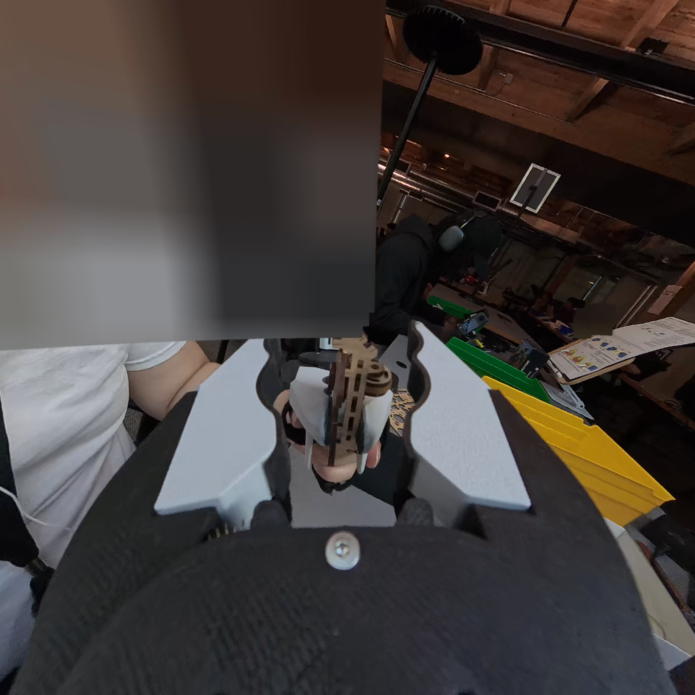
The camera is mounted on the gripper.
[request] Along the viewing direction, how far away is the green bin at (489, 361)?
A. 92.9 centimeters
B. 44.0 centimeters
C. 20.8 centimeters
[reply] A
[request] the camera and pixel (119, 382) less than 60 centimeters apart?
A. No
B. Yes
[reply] B
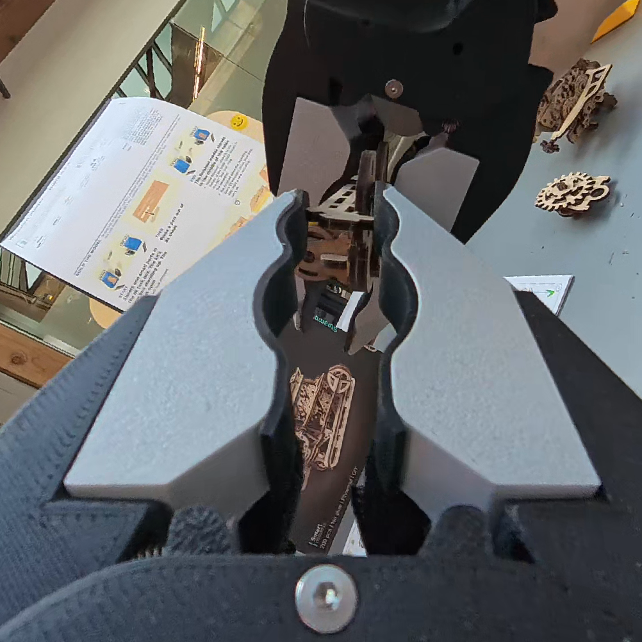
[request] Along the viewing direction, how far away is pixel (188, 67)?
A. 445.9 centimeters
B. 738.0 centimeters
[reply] A
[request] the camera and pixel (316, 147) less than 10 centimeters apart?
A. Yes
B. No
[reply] B
